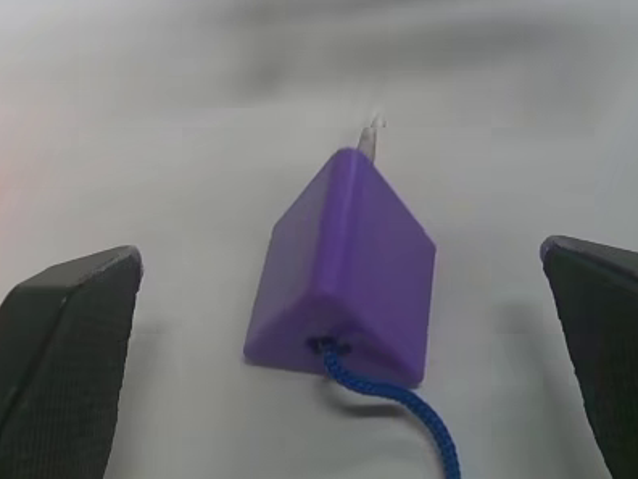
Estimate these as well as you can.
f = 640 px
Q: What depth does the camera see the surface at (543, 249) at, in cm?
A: 10.8
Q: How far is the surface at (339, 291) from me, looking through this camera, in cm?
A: 9.2
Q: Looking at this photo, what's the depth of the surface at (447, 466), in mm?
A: 99
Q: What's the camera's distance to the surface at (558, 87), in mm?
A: 153
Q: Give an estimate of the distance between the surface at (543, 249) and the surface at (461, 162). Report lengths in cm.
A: 3.8
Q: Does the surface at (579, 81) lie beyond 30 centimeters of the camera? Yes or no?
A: no
